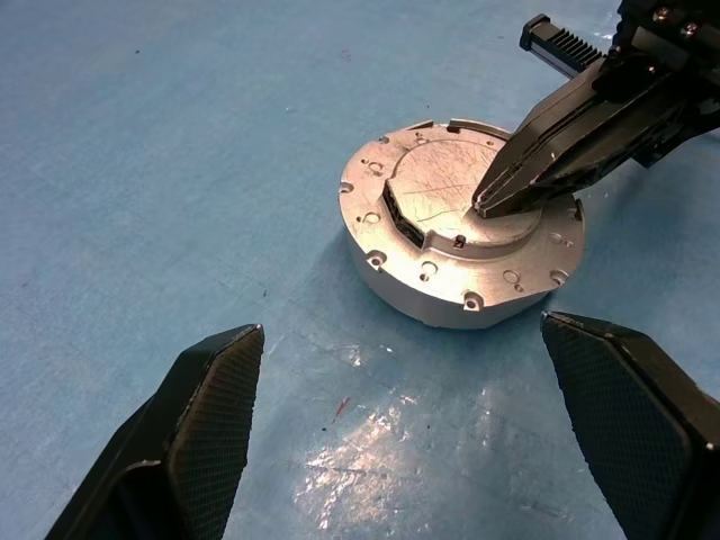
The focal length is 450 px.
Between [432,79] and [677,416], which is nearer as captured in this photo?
[677,416]

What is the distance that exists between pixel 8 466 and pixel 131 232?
104 mm

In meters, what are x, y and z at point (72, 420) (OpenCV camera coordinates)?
(-0.108, 0.052, 0.161)

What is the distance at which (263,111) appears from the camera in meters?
0.255

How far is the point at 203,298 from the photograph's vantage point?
0.188 m

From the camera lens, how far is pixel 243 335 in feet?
0.303

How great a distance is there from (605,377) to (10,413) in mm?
197

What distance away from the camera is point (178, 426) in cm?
6.4

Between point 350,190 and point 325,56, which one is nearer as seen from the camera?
point 350,190

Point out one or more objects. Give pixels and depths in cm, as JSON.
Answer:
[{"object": "lid", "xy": [466, 203], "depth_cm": 16.4}]

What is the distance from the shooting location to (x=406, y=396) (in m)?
0.171

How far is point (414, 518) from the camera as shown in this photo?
0.150m

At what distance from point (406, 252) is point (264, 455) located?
8.9 cm

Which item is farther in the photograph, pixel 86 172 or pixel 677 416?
pixel 86 172

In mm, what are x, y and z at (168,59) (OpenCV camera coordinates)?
(-128, -145, 283)

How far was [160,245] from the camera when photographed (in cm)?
20.3

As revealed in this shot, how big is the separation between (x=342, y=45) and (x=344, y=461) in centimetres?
26.1

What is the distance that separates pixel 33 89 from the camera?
264 millimetres
